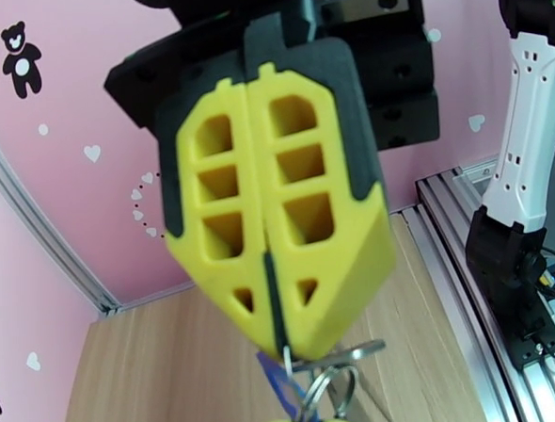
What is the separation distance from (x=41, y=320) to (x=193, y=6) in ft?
2.520

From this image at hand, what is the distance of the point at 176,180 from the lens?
95mm

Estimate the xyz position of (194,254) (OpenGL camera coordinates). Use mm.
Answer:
(-19, -10, -89)

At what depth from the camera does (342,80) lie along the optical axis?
8.5cm

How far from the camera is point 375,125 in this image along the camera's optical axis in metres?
0.133

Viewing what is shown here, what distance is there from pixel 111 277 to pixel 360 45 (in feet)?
2.804

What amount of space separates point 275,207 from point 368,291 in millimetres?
30

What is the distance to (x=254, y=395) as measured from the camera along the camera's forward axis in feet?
1.626

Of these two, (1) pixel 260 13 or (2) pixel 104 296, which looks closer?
(1) pixel 260 13

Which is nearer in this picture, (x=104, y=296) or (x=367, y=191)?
(x=367, y=191)

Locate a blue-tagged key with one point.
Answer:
[277,380]

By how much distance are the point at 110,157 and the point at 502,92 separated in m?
0.722

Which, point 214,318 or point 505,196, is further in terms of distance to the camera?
point 214,318

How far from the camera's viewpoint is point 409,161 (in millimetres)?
689

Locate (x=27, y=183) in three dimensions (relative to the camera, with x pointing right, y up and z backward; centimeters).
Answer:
(-52.8, 6.9, -69.8)

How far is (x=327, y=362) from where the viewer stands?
0.092 m

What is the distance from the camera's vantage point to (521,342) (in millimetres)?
377

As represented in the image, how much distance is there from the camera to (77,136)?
0.649m
